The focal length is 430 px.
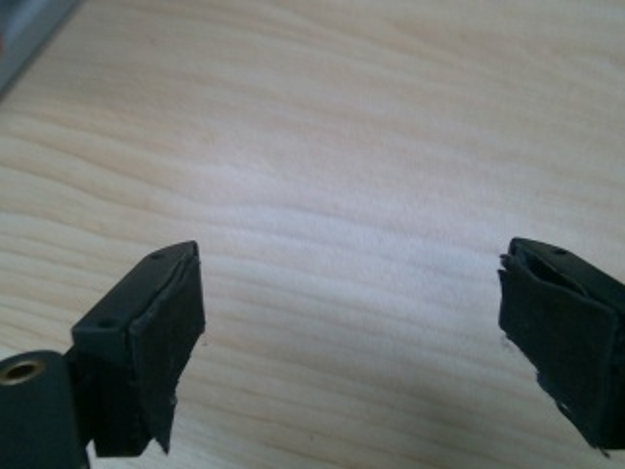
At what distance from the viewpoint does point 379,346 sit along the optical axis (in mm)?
131

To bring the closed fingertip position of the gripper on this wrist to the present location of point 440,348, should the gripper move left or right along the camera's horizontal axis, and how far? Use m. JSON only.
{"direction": "right", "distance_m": 0.029}

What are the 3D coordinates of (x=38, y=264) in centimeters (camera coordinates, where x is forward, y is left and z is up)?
(15.0, 9.7, -1.1)

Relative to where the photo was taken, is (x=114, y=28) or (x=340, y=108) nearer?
(x=340, y=108)

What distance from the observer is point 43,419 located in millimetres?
52

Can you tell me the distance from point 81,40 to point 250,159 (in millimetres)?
113

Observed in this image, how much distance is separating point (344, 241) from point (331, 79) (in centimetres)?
7.7

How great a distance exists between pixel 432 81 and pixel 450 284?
0.090 metres

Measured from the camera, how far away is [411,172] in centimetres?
15.9

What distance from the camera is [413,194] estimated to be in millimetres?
154

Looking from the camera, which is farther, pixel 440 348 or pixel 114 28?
pixel 114 28

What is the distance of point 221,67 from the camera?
0.188m

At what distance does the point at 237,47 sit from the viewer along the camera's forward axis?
19.3 cm

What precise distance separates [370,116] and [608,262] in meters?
0.100

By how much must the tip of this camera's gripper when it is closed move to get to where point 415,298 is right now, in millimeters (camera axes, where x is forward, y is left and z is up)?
(25, -23, -14)

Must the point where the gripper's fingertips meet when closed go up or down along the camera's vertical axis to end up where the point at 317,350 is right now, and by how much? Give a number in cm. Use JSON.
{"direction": "down", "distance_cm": 3.0}

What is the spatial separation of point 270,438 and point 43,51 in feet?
0.655

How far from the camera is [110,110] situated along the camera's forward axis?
181 millimetres

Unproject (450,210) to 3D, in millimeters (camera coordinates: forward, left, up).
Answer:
(151, -49, 9)

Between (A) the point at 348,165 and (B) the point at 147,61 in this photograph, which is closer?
(A) the point at 348,165

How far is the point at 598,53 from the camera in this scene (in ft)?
0.592

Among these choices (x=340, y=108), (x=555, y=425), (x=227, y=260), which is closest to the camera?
(x=555, y=425)

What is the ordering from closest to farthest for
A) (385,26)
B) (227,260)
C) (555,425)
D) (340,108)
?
(555,425)
(227,260)
(340,108)
(385,26)

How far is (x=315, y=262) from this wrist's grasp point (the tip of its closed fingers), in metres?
0.034

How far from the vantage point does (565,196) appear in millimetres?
151

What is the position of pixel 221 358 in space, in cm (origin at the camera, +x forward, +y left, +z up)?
(13.2, 2.8, -3.9)
